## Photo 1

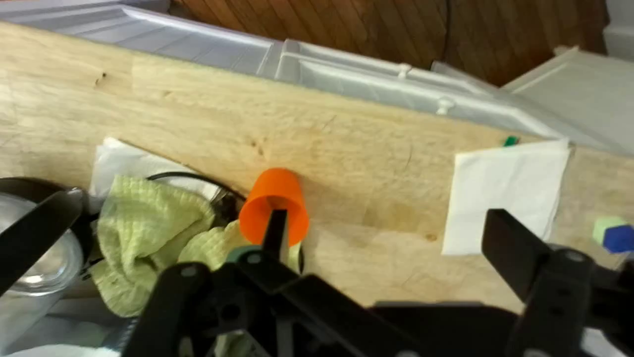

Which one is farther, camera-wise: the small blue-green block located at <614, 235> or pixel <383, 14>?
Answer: It would be pixel <383, 14>.
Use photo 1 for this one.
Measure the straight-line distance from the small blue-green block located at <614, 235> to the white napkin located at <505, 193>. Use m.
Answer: I get 0.183 meters.
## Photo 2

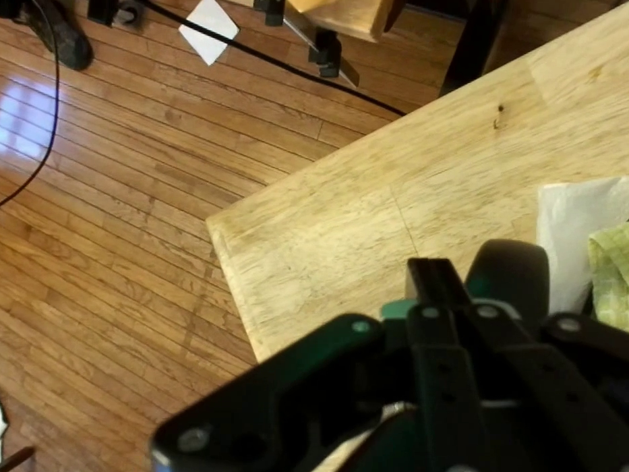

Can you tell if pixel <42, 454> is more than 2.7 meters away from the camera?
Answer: no
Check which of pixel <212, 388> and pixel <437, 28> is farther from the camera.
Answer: Looks like pixel <212, 388>.
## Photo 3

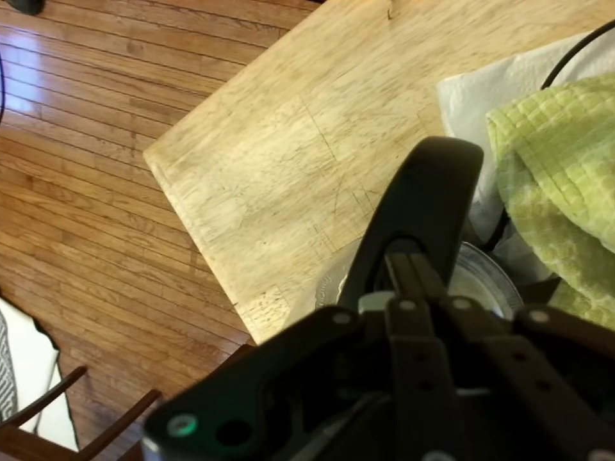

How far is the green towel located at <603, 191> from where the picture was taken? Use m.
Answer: Close to 0.250 meters.
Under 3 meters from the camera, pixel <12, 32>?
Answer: yes
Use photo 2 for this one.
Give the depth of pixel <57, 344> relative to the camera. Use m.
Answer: Pixel <57, 344> sits about 1.816 meters away.
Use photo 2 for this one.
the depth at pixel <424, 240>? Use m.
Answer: That's 0.379 meters.
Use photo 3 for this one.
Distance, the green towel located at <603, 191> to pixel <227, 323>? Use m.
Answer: Best guess: 1.520 meters.
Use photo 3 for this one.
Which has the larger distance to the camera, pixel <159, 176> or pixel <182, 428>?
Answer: pixel <159, 176>
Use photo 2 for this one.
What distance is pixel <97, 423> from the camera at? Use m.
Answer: 1.751 meters or so.
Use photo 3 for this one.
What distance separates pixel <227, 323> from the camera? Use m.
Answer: 1.662 meters.
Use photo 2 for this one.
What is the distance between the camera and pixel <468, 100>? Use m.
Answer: Somewhere near 0.364 meters.
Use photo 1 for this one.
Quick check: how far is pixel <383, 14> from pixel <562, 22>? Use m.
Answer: It's about 0.611 meters.
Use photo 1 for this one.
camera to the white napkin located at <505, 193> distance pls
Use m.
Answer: That's 0.505 meters.
